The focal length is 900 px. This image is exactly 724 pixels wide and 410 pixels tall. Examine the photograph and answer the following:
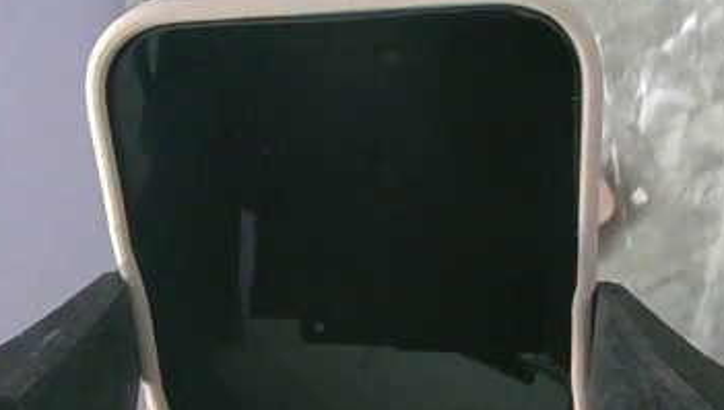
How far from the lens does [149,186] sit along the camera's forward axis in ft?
0.441

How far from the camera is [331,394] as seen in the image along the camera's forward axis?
143 mm

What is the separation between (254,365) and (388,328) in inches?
0.90

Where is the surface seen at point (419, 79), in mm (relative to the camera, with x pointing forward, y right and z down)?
(121, 8, -17)

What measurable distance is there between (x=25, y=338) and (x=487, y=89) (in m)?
0.068

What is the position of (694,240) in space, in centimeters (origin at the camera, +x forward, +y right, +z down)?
(30.5, 11.5, 1.2)

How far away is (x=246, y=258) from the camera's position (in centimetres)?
13.7

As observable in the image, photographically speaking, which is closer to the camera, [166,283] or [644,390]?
[644,390]

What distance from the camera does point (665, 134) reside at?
0.307m

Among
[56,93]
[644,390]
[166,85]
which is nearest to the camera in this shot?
[644,390]

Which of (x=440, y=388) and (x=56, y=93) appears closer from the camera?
(x=440, y=388)

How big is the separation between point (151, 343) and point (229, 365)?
13 mm

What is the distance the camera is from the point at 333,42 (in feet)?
0.400

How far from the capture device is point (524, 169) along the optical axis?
12.3 centimetres

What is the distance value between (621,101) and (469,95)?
0.712 ft

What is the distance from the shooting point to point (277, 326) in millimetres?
140

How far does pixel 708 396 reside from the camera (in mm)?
93

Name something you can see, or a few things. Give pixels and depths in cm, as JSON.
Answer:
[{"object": "cream case", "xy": [351, 312], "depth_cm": 13.7}]
